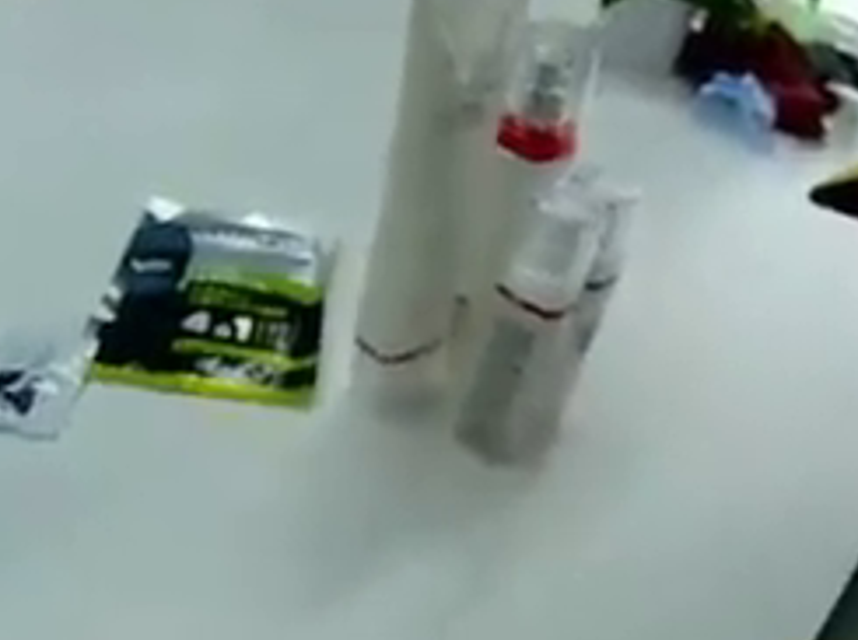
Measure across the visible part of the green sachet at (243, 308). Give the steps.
Real size ≈ 11.5 cm
Opposite edges: (109, 286), (323, 322)
Size in pixels = sqrt((323 - 109)^2 + (322 - 286)^2) = 217 px
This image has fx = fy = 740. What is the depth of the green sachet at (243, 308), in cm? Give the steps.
Distance from the camera = focal length * real size / size in pixels = 740 * 11.5 / 217 = 39.2 cm
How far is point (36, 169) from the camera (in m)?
0.473
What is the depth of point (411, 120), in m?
0.246
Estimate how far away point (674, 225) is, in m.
0.552
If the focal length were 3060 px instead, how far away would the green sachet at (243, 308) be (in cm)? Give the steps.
Distance from the camera = focal length * real size / size in pixels = 3060 * 11.5 / 217 = 162.2 cm
